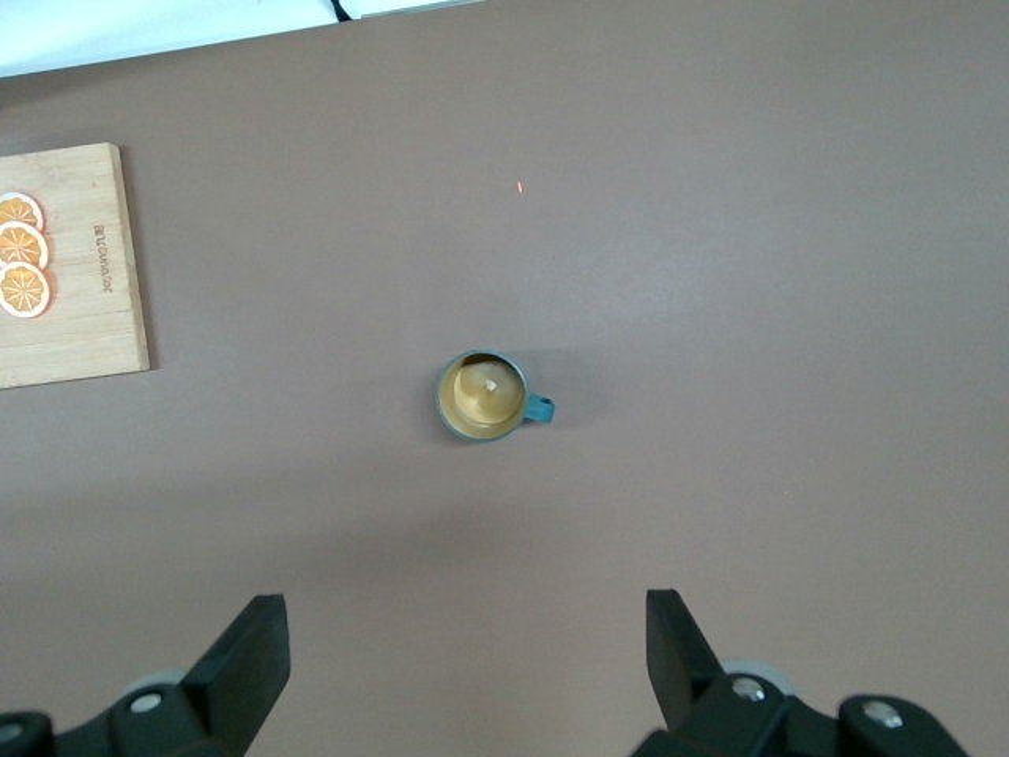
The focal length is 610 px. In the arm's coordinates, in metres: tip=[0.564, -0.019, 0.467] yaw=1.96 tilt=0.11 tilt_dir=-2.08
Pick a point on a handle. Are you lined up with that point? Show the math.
Handle: at (538, 406)
Going straight down, the gripper lands at: (525, 425)
Error right in the image ≈ 0.014 m
Error up in the image ≈ 0.023 m
Image right, in the arm's axes = (cos(yaw), sin(yaw)) = (cos(1.96), sin(1.96)) = (-0.379, 0.925)
Image up, in the arm's axes = (-sin(yaw), cos(yaw)) = (-0.925, -0.379)
Move = error right · image right + error up · image up = 0.014 · (-0.379, 0.925) + 0.023 · (-0.925, -0.379) = (-0.027, 0.004) m
Target = tip + move = (0.564, -0.019) + (-0.027, 0.004) = (0.537, -0.015) m
Length of the move = √((-0.027)² + 0.004²) = 0.027 m
Lined up (within 0.02 m)? 0.027 ≥ 0.02, so no
